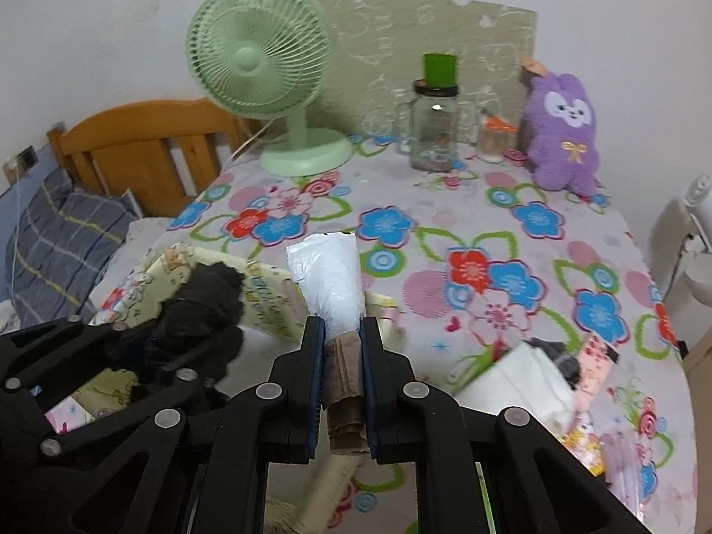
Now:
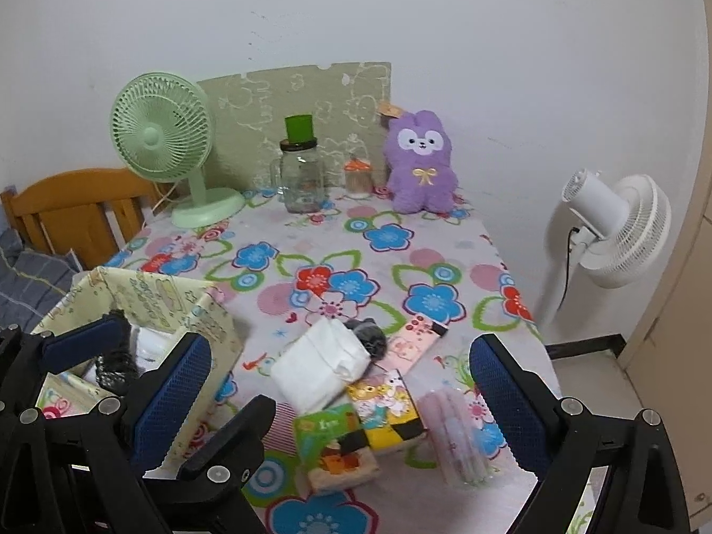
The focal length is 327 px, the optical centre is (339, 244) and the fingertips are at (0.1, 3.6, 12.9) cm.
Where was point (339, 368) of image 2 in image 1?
[550, 421]
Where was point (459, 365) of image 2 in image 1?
[628, 399]
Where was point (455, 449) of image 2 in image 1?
[628, 501]
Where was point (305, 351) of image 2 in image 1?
[500, 389]
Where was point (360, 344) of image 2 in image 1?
[568, 387]
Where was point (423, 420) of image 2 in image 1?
[606, 472]
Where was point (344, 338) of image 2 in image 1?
[555, 380]
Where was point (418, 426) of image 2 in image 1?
[603, 480]
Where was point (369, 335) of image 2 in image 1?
[570, 370]
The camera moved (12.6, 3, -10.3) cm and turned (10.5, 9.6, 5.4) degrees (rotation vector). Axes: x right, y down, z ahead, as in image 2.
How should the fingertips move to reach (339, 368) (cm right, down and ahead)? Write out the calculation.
Match in image 1: (550, 421)
Lens distortion: too large to triangulate
Depth ~ 26.4 cm
Right of the camera ~ 0.0 cm
Down from the camera ~ 10.5 cm
Offset = (right, down, depth) - fingertips = (0.0, 10.5, 26.4) - (0.1, 3.6, 12.9) = (-0.1, 6.9, 13.5) cm
If I closed now, would that point be between the fingertips? no
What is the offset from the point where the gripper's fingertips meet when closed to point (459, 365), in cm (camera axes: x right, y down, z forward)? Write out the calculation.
Match in image 1: (628, 399)
Lens distortion: too large to triangulate
Depth ~ 30.9 cm
Right of the camera ~ 12.6 cm
Down from the camera ~ 12.6 cm
Offset = (right, down, depth) - fingertips = (12.6, 12.6, 30.9) - (0.1, 3.6, 12.9) = (12.5, 9.0, 18.0) cm
If I closed now, would that point be between the fingertips? no
